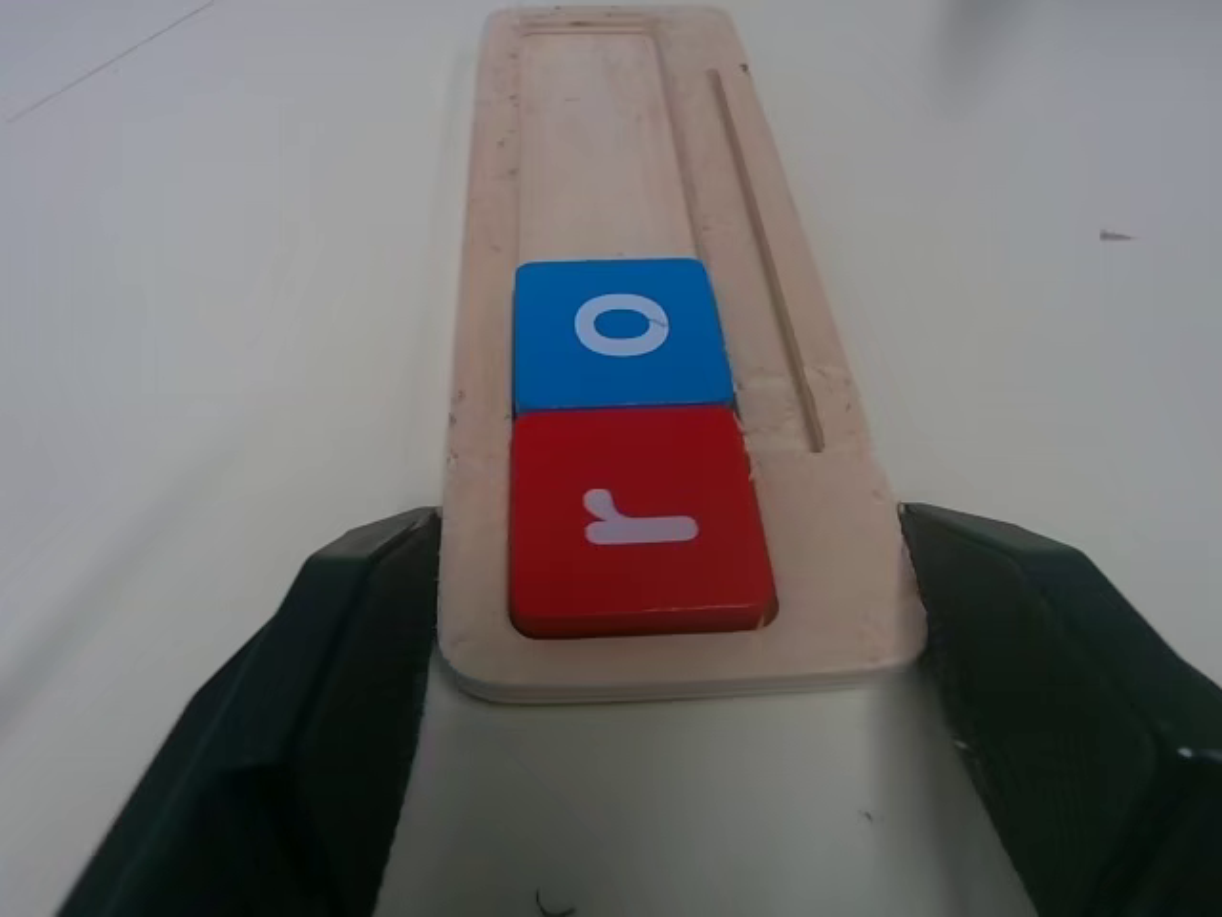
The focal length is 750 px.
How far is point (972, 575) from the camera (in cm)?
8.4
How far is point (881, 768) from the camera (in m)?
0.09
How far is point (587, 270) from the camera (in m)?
0.12
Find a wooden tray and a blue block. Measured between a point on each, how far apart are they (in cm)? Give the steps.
Wooden tray: at (621, 144), depth: about 15.0 cm
Blue block: at (608, 333), depth: about 10.8 cm
Gap across the image: about 4.6 cm
Depth gap = 15.0 - 10.8 = 4.2 cm
Distance = sqrt(gap across the image^2 + depth gap^2) = sqrt(4.6^2 + 4.2^2) = 6.2 cm
